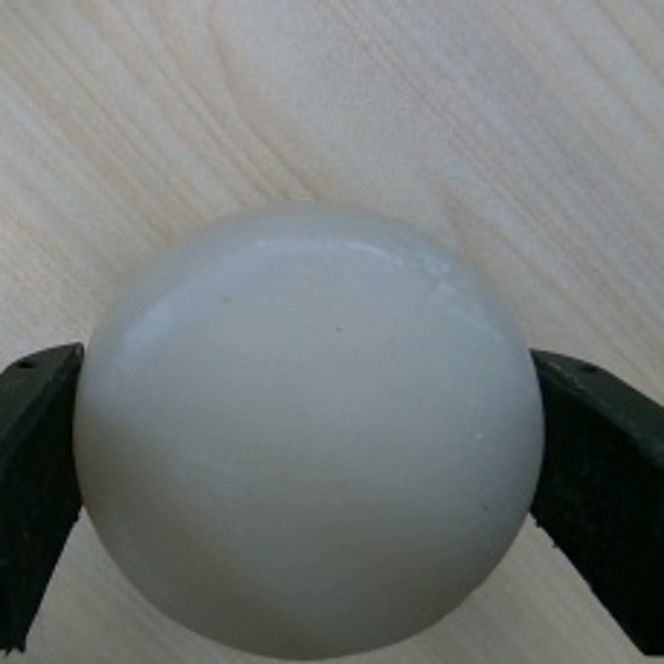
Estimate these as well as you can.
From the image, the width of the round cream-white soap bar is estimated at 6 cm.
